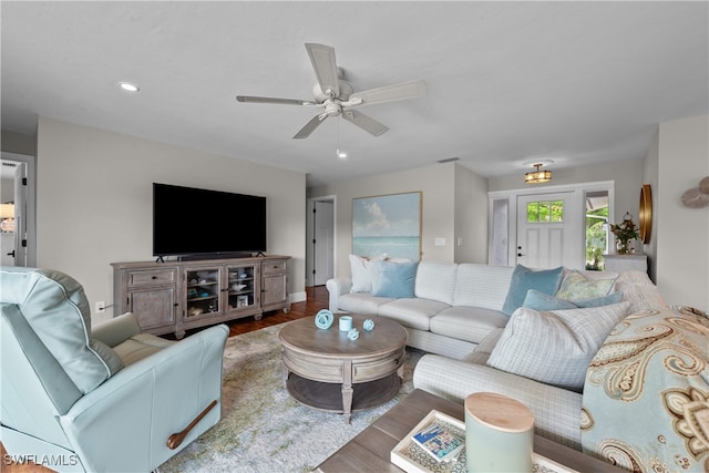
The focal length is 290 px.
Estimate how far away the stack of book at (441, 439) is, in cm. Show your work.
Edges: (420, 430), (458, 457)
True span ≈ 13.2 cm
Span in pixels = sqrt((458 - 420)^2 + (457 - 430)^2) = 47 px
Distance from the camera = focal length * true span / span in pixels = 290 * 13.2 / 47 = 81.4 cm
